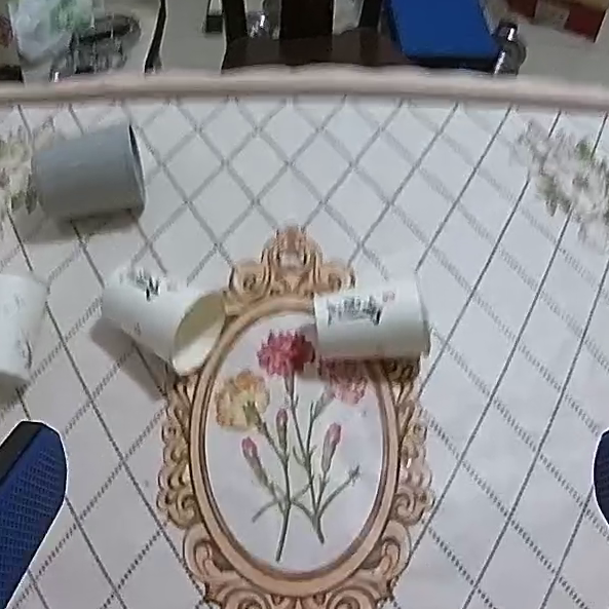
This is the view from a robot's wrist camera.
Ranking the grey cylindrical cup at (91, 172) and the white paper cup at (178, 319) by distance from the camera, which comes out farther? Return JSON.
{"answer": "grey cylindrical cup"}
Okay, and how long is the white paper cup at (178, 319), in cm? Return JSON.
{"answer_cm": 10.6}
